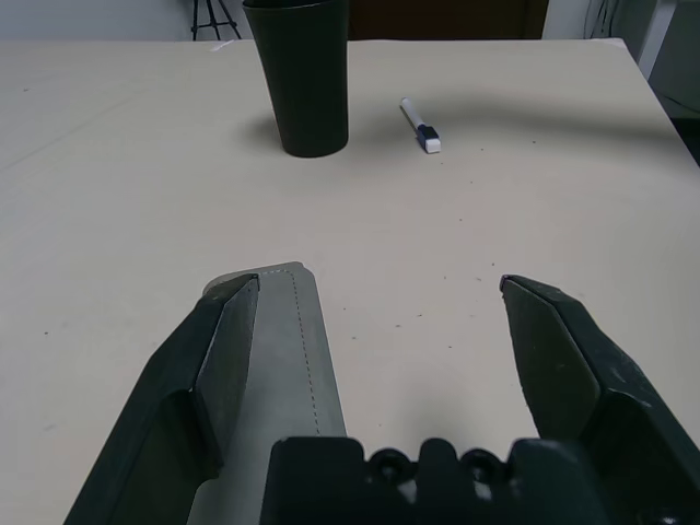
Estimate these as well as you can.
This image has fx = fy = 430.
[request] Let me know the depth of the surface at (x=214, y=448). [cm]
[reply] 8.6 centimetres
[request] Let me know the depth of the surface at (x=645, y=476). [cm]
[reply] 6.9 centimetres
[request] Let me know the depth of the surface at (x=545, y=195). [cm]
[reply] 29.6 centimetres
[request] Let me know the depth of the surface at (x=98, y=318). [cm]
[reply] 23.9 centimetres
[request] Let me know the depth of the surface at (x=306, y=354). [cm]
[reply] 18.2 centimetres
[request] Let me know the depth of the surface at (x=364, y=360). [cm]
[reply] 20.3 centimetres
